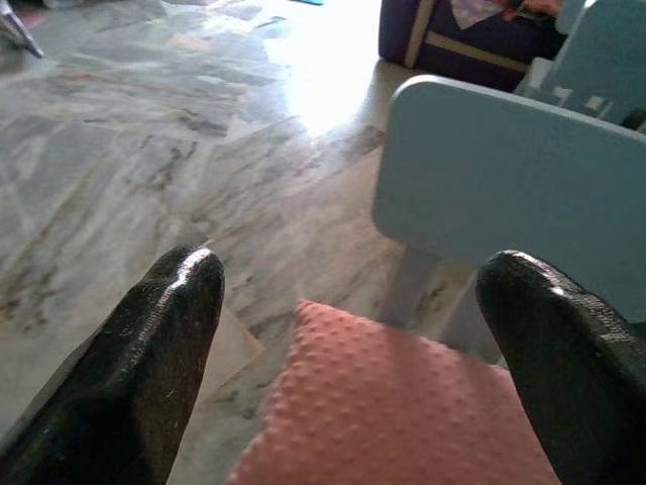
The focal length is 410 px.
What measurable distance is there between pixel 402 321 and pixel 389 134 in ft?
0.841

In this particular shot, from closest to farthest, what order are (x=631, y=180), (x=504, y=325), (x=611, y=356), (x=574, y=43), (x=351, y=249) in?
(x=611, y=356) < (x=504, y=325) < (x=631, y=180) < (x=574, y=43) < (x=351, y=249)

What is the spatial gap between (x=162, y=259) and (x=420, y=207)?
0.392m

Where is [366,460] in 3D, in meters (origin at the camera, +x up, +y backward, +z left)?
(-0.220, -0.407, -0.040)

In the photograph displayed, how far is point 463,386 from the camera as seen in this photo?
46.8cm

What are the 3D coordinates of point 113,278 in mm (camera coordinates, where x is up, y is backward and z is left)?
(-86, -919, 483)

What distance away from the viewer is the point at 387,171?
44.4 cm

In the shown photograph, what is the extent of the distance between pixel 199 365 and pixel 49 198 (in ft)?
3.867

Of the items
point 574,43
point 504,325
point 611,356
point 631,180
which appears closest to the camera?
point 611,356

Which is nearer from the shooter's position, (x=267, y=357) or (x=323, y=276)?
(x=267, y=357)

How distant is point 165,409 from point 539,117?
0.410 m

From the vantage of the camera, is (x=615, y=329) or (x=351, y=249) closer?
(x=615, y=329)

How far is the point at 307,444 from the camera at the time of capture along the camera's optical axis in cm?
41.8

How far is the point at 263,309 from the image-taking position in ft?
3.030

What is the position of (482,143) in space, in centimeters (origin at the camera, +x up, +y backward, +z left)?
(9.5, -40.3, -15.3)

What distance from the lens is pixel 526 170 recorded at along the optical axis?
0.404 m

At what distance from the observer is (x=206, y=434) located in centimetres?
75.3

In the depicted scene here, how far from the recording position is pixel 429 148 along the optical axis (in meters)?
0.418

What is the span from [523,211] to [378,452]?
0.288 m

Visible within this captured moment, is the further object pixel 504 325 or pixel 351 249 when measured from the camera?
pixel 351 249

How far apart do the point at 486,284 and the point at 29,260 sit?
42.63 inches

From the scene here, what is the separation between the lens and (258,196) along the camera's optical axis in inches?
45.46

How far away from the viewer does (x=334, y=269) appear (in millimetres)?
1026
